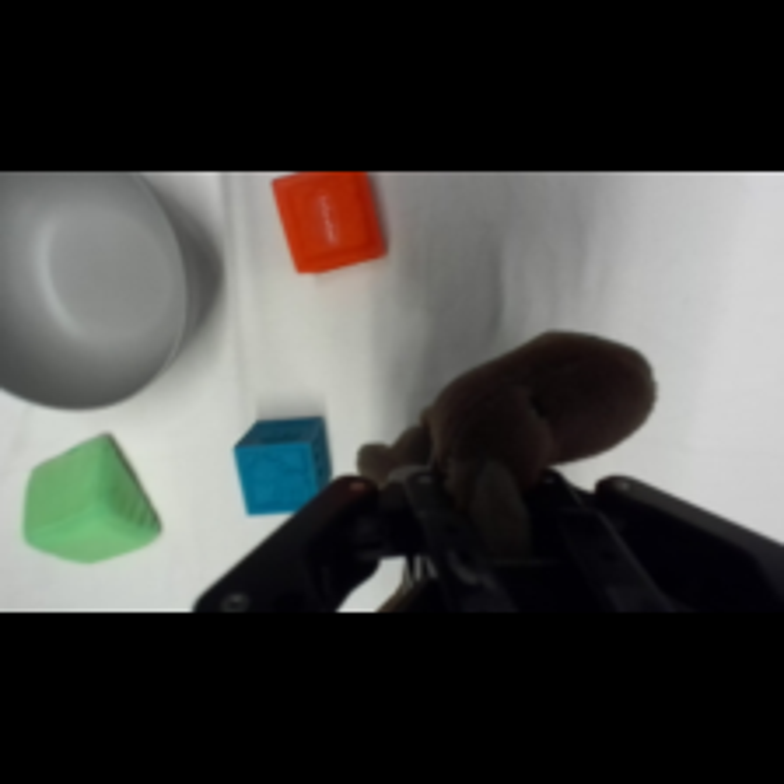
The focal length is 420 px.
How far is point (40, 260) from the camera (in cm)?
31.1
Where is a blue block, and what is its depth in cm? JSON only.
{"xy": [281, 463], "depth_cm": 29.9}
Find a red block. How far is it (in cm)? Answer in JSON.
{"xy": [330, 218], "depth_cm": 25.1}
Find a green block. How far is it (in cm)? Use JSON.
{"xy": [89, 502], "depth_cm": 32.4}
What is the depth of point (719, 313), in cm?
30.6
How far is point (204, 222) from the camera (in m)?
0.302
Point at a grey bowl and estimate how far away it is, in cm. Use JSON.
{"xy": [78, 288], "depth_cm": 31.7}
